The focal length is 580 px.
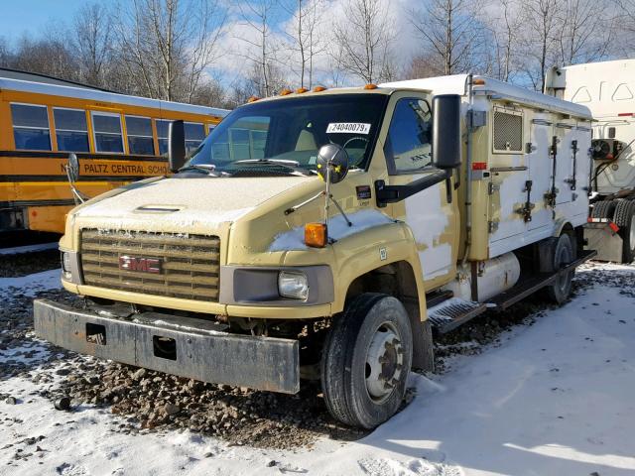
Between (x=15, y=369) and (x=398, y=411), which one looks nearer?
(x=398, y=411)

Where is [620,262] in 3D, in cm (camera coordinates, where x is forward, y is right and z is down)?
(927, 486, 39)

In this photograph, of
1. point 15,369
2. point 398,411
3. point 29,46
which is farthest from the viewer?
point 29,46

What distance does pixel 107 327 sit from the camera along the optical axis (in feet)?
12.2

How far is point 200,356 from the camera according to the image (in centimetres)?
336

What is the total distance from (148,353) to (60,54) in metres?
52.1

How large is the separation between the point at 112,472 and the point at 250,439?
32.5 inches

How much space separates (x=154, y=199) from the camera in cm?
391

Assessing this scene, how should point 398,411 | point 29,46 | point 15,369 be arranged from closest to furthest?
point 398,411, point 15,369, point 29,46

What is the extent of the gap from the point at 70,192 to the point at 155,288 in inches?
310

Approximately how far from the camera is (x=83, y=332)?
384 cm

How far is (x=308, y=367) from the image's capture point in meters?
3.61

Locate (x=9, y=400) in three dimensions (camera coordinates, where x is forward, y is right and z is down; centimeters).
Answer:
(418, -223, 117)

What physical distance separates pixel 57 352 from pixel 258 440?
102 inches

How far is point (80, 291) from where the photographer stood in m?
4.04

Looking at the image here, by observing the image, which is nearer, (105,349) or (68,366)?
(105,349)

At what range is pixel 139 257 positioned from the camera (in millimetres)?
3613

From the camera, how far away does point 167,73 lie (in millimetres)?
21031

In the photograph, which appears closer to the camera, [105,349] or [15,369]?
[105,349]

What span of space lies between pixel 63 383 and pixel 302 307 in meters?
2.43

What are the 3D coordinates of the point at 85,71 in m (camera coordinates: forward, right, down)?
(45.22, -18.12, -13.00)

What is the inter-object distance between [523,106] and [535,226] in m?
1.41

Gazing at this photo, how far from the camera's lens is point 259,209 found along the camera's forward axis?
335cm
